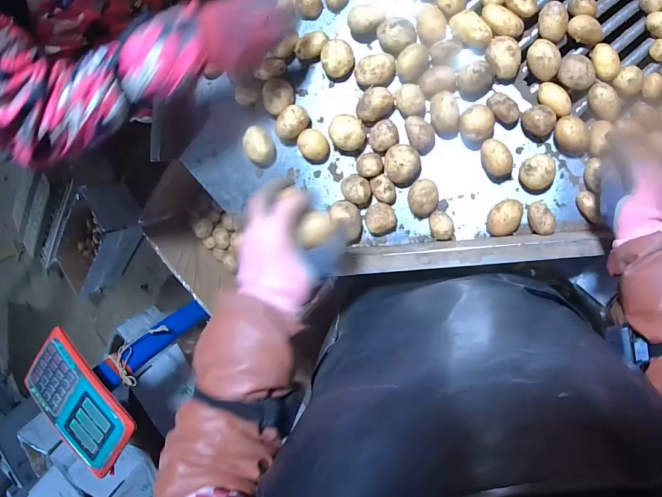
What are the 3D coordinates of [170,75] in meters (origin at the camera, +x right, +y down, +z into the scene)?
(-0.194, -0.184, 0.364)

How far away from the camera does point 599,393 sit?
166 mm

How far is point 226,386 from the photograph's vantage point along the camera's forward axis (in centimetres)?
34.8

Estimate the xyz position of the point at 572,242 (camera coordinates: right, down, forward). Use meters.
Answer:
(0.309, -0.010, 0.418)

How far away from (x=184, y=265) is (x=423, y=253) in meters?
0.57

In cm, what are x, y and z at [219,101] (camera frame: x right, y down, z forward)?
(-20.0, -23.6, 58.0)

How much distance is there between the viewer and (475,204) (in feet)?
1.62

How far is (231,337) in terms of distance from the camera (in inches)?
14.22

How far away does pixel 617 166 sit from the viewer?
1.141 ft

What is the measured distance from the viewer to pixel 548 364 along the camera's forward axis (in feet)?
0.67

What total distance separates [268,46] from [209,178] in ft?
0.88

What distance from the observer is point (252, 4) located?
371 millimetres

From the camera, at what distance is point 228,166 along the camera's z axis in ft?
1.97

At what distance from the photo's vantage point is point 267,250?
1.241 ft
